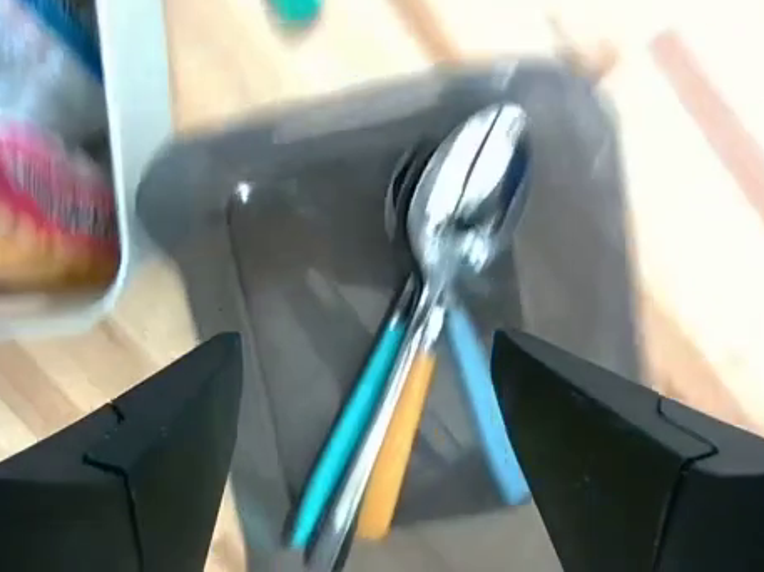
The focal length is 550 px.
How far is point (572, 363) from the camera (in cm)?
9.1
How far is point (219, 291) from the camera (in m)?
0.244
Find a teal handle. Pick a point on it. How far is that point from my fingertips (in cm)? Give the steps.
Where the fingertips would meet: pixel (381, 359), depth ≈ 10.9 cm
Teal handle: pixel (351, 423), depth ≈ 23.5 cm
Forward = object depth - fingertip depth = 23.5 - 10.9 = 12.6 cm
Right of the fingertips ≈ 0.0 cm
Down from the fingertips ≈ 4.9 cm
Straight-line distance = sqrt(forward^2 + right^2 + down^2) = sqrt(12.6^2 + 0.0^2 + 4.9^2) = 13.5 cm
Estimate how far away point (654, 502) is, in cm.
6.8
